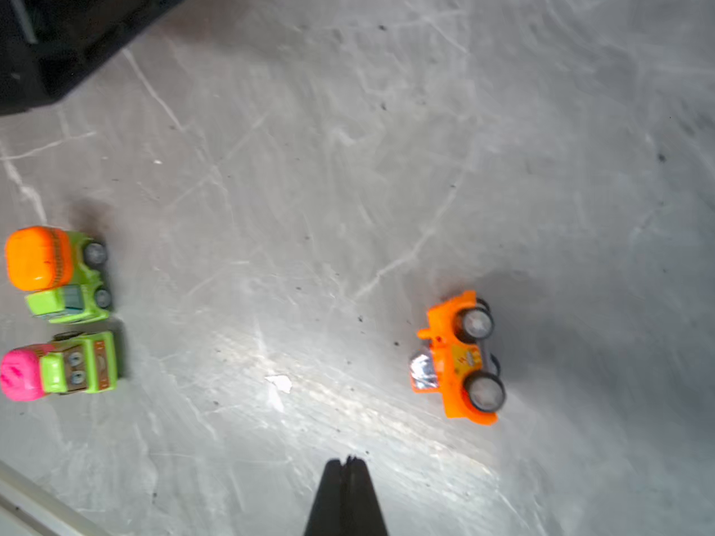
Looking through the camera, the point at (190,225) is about 19.7 centimetres away.
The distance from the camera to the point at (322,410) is 18.3 centimetres.
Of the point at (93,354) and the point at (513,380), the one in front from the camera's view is the point at (513,380).
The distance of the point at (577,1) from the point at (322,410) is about 19.6 centimetres.
